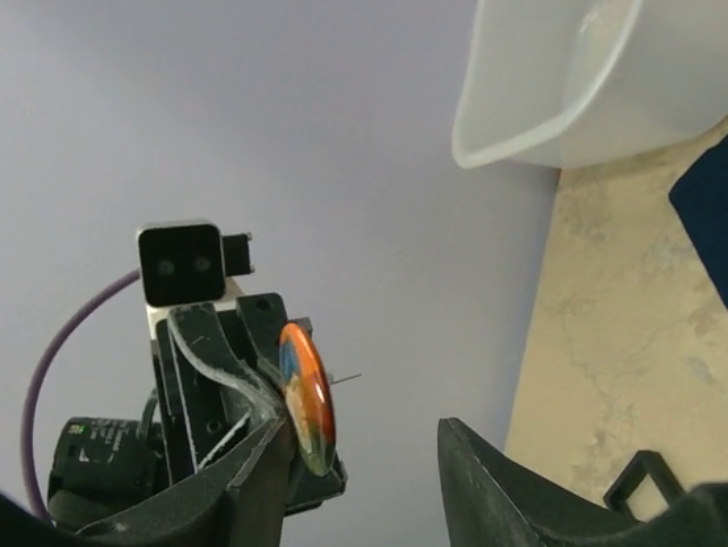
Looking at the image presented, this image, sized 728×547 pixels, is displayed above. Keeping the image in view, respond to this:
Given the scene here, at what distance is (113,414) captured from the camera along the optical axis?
2.189 feet

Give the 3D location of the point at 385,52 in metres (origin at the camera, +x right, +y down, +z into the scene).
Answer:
(0.026, -0.276, 0.722)

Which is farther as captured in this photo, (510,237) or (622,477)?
(510,237)

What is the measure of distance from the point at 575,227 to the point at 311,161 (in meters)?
0.33

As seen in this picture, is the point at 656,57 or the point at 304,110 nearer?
the point at 656,57

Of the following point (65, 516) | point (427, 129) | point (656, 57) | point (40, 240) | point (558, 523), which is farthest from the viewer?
point (427, 129)

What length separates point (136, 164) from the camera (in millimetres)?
669

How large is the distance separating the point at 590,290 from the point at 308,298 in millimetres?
334

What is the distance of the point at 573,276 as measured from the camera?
67.3 cm

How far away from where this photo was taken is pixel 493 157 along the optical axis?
1.974ft

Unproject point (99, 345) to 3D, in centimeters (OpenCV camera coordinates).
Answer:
(-30.7, 8.4, 66.2)

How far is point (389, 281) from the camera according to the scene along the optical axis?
73.7 centimetres

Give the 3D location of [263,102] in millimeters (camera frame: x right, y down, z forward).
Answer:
(-121, -206, 696)

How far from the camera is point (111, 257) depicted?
66.7cm

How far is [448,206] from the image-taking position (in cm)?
74.7

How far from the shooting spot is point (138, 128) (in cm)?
66.7

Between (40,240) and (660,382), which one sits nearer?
(660,382)

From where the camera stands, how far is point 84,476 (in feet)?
0.96

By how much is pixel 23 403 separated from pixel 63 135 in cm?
31.2

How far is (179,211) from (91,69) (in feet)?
0.60

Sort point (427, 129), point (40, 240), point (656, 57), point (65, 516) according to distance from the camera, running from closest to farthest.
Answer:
point (65, 516), point (656, 57), point (40, 240), point (427, 129)

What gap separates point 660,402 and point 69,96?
69.1 centimetres

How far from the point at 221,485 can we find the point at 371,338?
64.8cm
